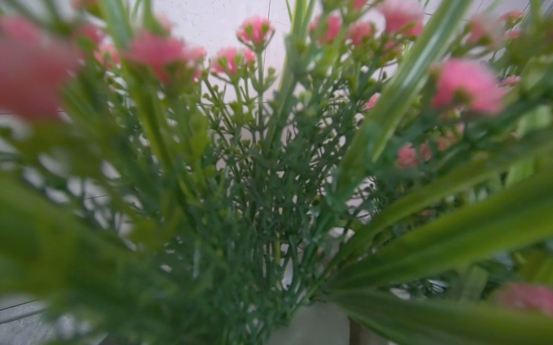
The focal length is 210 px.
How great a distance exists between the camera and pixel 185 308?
73 millimetres

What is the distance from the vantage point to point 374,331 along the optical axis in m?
0.071

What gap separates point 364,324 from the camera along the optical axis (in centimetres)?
7.7

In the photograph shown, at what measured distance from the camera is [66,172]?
0.050 meters

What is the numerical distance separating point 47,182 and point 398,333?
0.101m

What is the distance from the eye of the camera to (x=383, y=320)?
69mm

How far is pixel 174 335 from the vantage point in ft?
0.247

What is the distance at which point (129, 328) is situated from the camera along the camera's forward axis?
0.059m

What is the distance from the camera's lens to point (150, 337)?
0.220 ft

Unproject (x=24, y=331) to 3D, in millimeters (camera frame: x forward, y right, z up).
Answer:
(331, -417, -247)

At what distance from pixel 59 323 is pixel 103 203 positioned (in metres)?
0.026

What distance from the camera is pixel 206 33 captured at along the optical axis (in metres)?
0.254

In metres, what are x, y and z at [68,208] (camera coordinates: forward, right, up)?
(0.051, -0.052, -0.008)

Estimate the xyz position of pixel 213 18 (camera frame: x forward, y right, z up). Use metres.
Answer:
(0.248, -0.073, 0.167)

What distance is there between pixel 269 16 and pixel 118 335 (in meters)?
0.311
